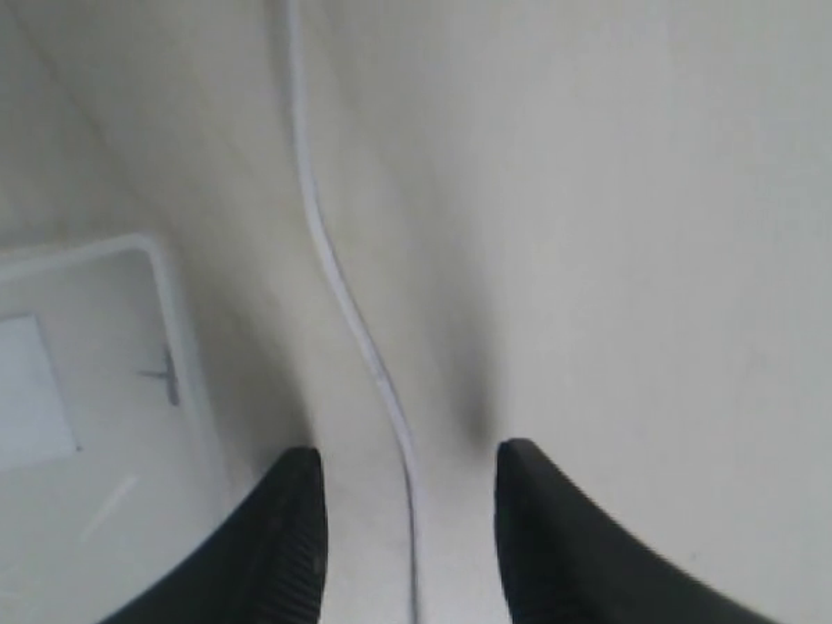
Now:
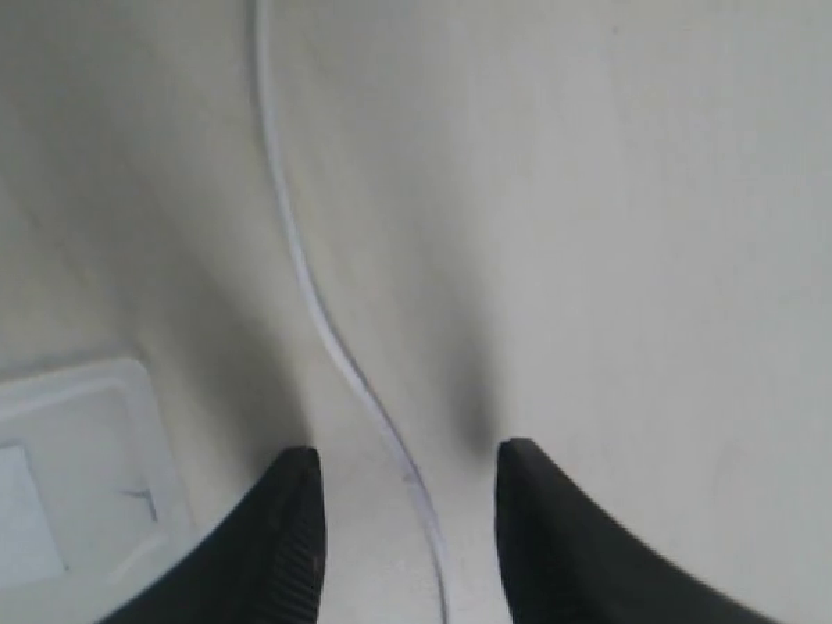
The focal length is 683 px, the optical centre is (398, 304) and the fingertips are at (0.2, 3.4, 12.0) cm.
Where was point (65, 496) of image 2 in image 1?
[80, 373]
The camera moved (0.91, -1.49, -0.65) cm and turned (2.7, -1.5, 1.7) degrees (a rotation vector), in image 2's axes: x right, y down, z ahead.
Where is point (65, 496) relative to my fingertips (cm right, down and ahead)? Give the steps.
Match in image 1: (80, 373)
Lens distortion: small
Corrected for the turn = (80, 373) rotated by (-2.7, 1.5, -1.7) degrees = (102, 414)
Disparity in y = 414 - 496 = -82 px
Pixels from centre = 414 - 304 = 110 px
Depth = (focal length * move down - pixels from centre * move ahead) / disparity = (683 * (-1.49) - 110 * (-0.65)) / (-82) = (-1017.67 - (-71.5)) / (-82) = -946.17 / (-82) = 11.5 cm
Right of the camera = (x - centre x) * depth / focal length = (65 - 398) * 11.5 / 683 = -5.6 cm
Down from the camera = (y - centre y) * depth / focal length = (496 - 304) * 11.5 / 683 = 3.2 cm
Offset = (right, down, depth) - fingertips = (-5.6, 3.2, 11.5) - (0.2, 3.4, 12.0) = (-5.8, -0.2, -0.5) cm
Between the fingers? no
